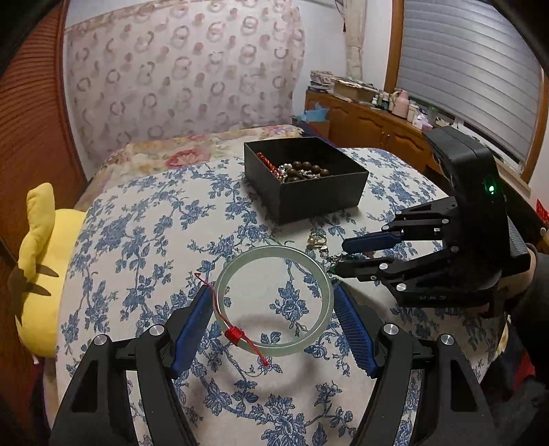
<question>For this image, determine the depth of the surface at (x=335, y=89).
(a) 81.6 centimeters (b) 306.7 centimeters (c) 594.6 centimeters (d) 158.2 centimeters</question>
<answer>d</answer>
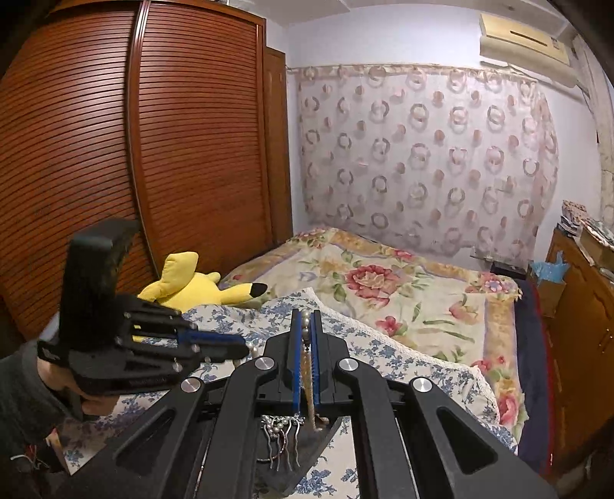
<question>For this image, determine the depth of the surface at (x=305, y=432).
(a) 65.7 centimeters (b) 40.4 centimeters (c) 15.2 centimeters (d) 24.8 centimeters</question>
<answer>d</answer>
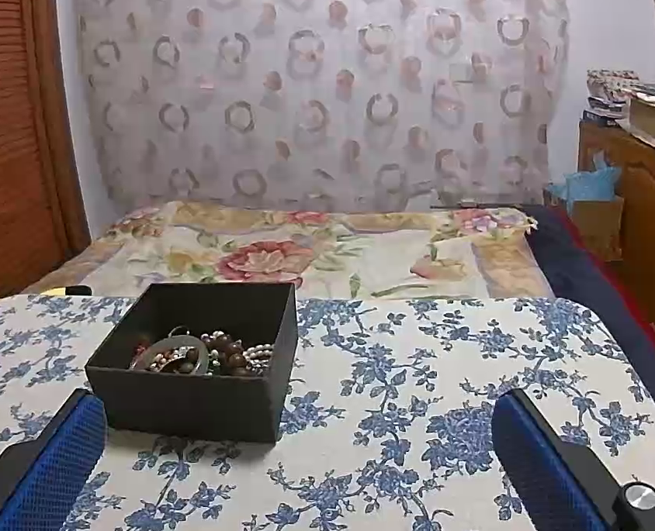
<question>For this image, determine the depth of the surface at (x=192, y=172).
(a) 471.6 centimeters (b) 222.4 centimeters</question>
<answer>b</answer>
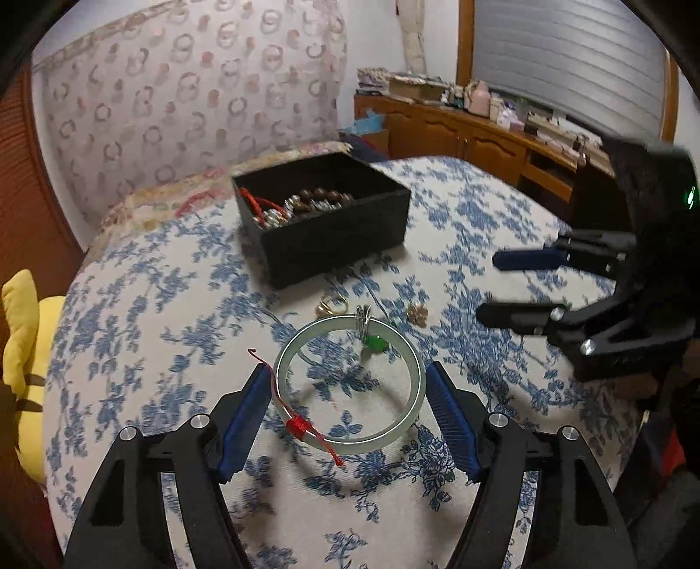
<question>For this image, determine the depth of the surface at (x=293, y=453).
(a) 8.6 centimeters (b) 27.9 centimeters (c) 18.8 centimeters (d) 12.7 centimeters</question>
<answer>d</answer>
